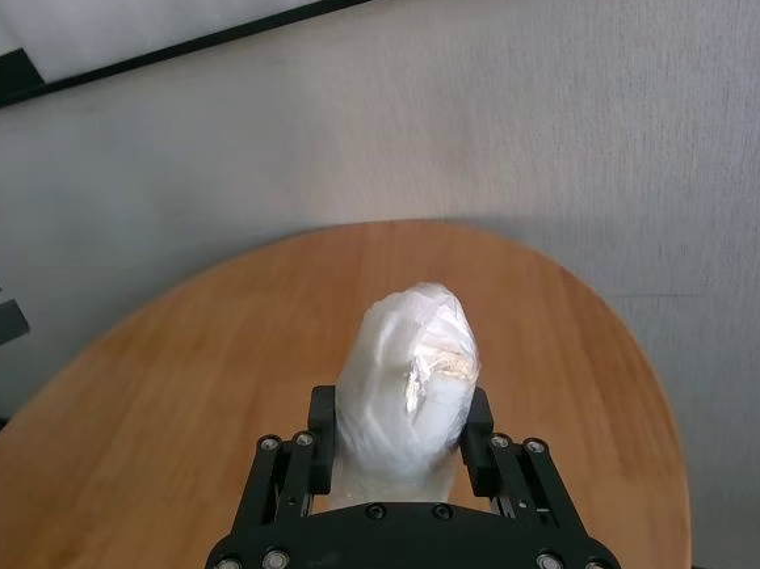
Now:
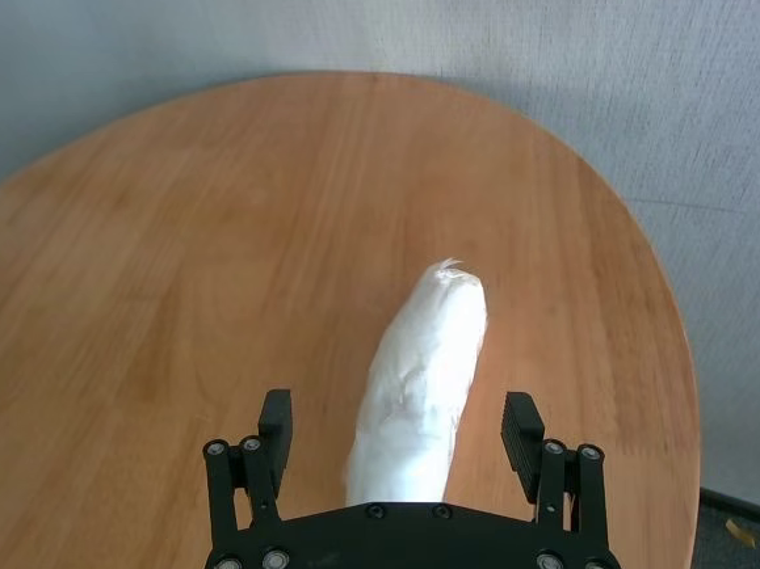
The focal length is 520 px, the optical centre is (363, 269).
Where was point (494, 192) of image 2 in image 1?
[499, 301]
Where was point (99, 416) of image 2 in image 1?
[206, 511]
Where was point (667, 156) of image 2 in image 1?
[637, 258]
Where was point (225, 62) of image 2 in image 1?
[270, 225]
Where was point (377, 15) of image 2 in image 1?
[390, 179]
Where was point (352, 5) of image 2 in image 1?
[370, 174]
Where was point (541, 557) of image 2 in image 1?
on the gripper
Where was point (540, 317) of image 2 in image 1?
[548, 391]
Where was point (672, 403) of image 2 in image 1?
[658, 441]
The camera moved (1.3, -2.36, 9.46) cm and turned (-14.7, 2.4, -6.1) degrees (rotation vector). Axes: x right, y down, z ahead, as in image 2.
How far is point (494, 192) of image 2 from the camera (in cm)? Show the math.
Same point in image 1: (499, 301)
Lens distortion: small
With the camera's turn undone = (499, 301) rotated by (14.7, -2.4, 6.1) degrees = (481, 180)
Parallax in x = 481 - 494 = -13 px
Pixels from centre = 481 - 363 = 118 px
Depth = (focal length · move right - pixels from centre · move ahead) / parallax = (520 · 1.3 - 118 · 9.46) / (-13) = (676 - 1116.28) / (-13) = -440.28 / (-13) = 33.9 cm
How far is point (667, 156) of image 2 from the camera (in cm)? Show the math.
Same point in image 1: (637, 258)
Lens distortion: small
With the camera's turn undone = (637, 258) rotated by (14.7, -2.4, 6.1) degrees = (625, 152)
Parallax in x = 625 - 667 = -42 px
Pixels from centre = 625 - 363 = 262 px
Depth = (focal length · move right - pixels from centre · move ahead) / parallax = (520 · 1.3 - 262 · 9.46) / (-42) = (676 - 2478.52) / (-42) = -1802.52 / (-42) = 42.9 cm
